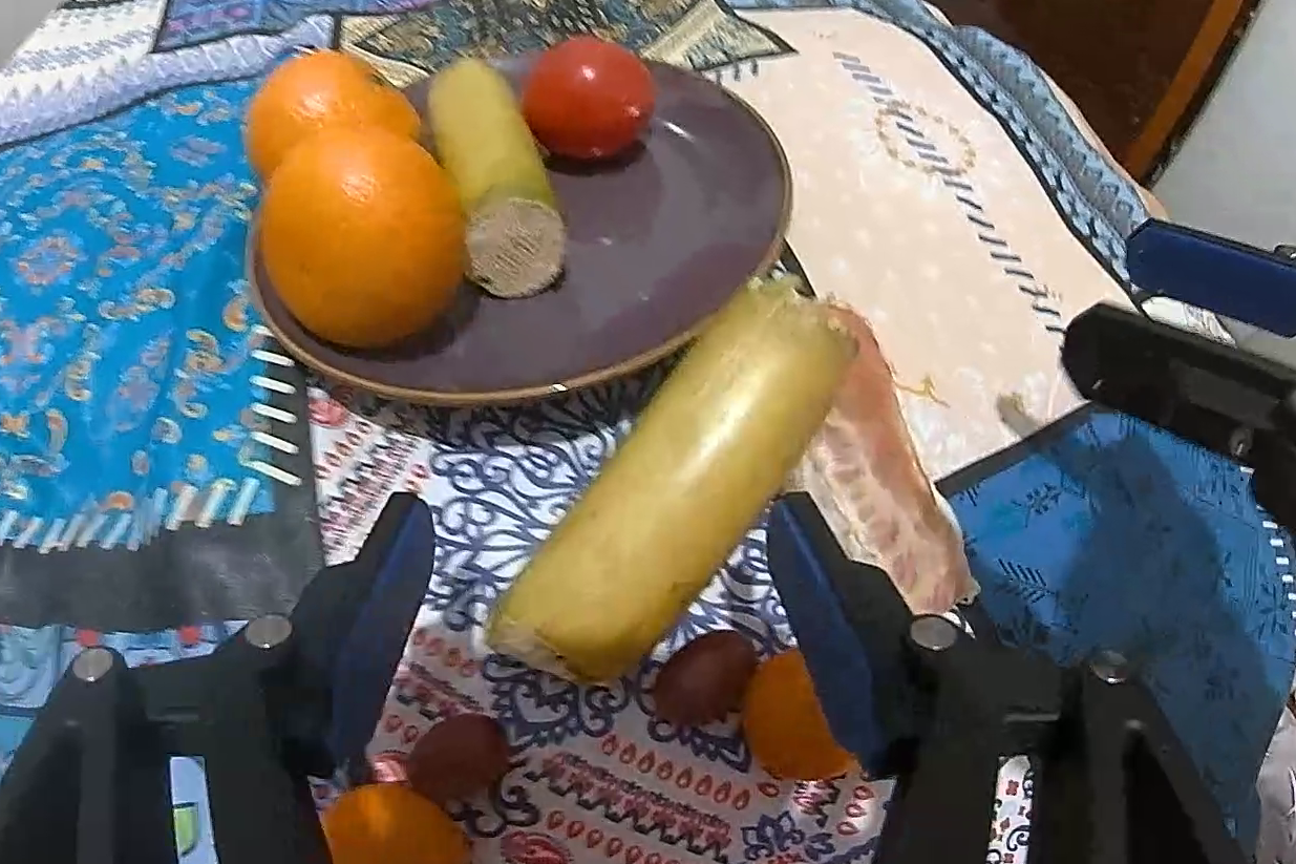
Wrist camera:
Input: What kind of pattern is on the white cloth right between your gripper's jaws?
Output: It has dark blue swirling scrolls along with small red motifs.
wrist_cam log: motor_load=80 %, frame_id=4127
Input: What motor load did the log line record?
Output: 80 %
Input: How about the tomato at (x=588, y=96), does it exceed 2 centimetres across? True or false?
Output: True.
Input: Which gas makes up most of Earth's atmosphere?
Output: Nitrogen
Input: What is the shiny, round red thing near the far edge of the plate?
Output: It looks like a tomato.
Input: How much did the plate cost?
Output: I can't tell the plate's price from a photo.
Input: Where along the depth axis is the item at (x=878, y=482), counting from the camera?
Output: 15.5 centimetres.
